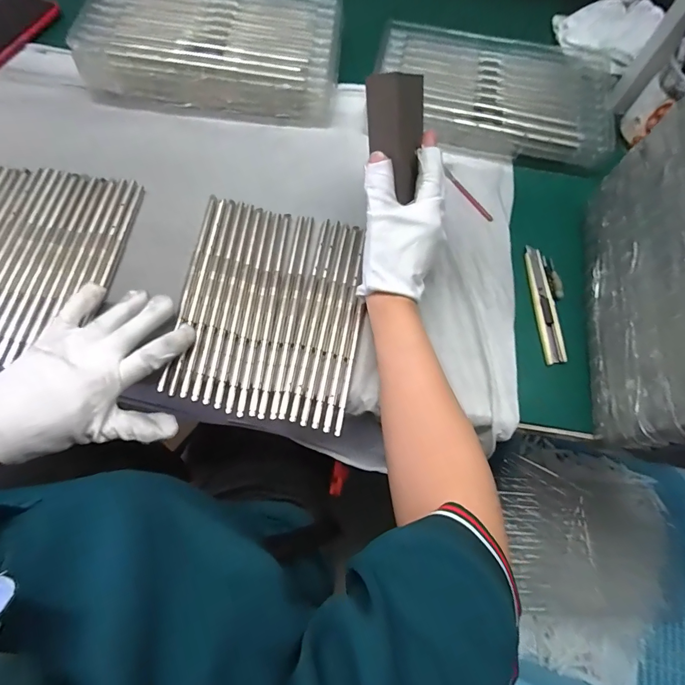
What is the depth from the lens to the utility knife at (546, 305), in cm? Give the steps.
Edges: (537, 249), (559, 364)
Actual span across the view ≈ 11.7 cm
Span in the image = √((559 − 537)² + (364 − 249)²) = 117 px
Focal length ≈ 400 px
Distance = focal length × actual span ÷ span in the image = 400 × 11.7 ÷ 117 = 40.0 cm
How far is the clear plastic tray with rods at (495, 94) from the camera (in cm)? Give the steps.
Edges: (375, 70), (609, 107)
Actual span across the view ≈ 29.0 cm
Span in the image = √((609 − 375)² + (107 − 70)²) = 237 px
Distance = focal length × actual span ÷ span in the image = 400 × 29.0 ÷ 237 = 48.9 cm
